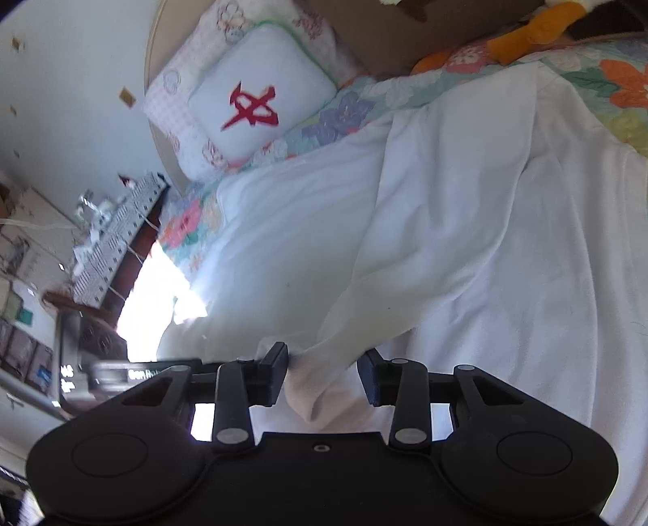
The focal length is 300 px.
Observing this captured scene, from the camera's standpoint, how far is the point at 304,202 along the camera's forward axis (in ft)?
1.308

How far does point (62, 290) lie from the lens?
1.354m

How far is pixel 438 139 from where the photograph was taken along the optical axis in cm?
25.4

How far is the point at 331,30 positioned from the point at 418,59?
0.220 m

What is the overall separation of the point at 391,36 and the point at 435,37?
7.3 cm

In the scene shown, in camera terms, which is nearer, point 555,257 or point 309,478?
point 309,478

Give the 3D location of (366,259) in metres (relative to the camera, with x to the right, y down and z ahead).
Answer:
(0.039, -0.019, 0.258)

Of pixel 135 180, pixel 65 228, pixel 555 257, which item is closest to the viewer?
pixel 555 257

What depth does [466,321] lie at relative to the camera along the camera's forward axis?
0.597ft

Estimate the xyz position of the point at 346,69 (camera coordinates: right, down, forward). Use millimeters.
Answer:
(52, -445, 519)

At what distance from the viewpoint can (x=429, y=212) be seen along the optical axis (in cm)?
24.4

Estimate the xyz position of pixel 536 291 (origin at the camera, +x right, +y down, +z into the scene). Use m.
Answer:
(0.139, 0.007, 0.160)

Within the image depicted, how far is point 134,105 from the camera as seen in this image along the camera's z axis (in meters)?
0.900

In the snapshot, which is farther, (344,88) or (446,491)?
(344,88)

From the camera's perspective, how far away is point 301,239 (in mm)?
368

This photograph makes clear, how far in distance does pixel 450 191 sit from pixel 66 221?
3.193 m

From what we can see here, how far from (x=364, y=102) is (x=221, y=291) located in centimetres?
38.6

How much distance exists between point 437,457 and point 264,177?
1.731 ft

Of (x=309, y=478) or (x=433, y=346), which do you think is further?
(x=433, y=346)

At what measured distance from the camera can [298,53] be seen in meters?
0.463

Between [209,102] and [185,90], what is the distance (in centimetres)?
15.7

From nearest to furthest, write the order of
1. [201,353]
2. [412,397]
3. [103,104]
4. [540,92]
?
[412,397] → [540,92] → [201,353] → [103,104]

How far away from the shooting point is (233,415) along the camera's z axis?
0.065 metres
